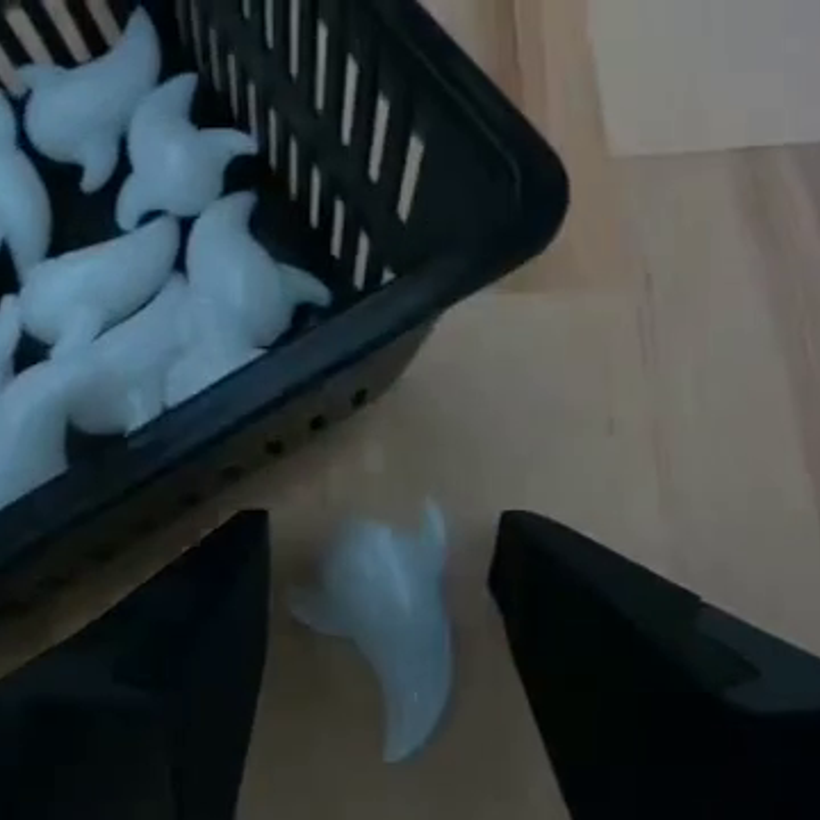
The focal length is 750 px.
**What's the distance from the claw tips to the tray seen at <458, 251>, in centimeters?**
The fingertips are 5.2 centimeters from the tray seen at <458, 251>.

